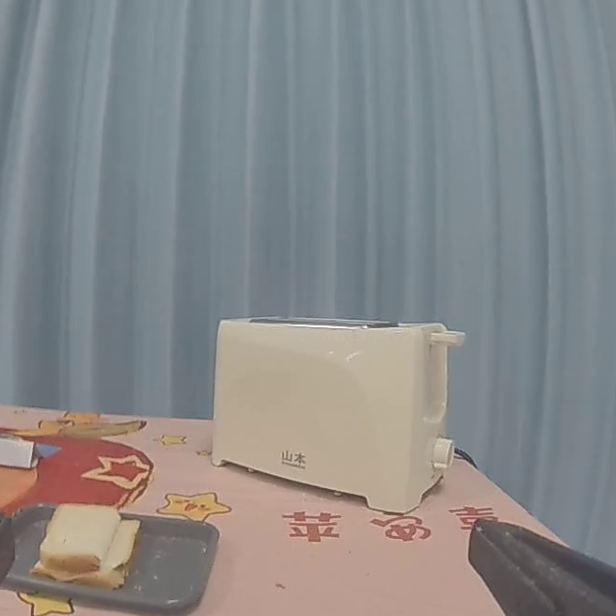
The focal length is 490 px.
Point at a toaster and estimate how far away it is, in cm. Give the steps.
Pixel: (317, 402)
Edges: (331, 490), (341, 320)
Apparent span = √((341 - 331)² + (490 - 320)²) = 170 px
True span ≈ 15.5 cm
Distance = focal length × true span / apparent span = 490 × 15.5 / 170 = 44.7 cm
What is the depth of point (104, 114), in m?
1.199
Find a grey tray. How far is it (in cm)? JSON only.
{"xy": [173, 558], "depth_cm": 31.0}
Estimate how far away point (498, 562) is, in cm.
8.5
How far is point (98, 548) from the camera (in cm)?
27.8
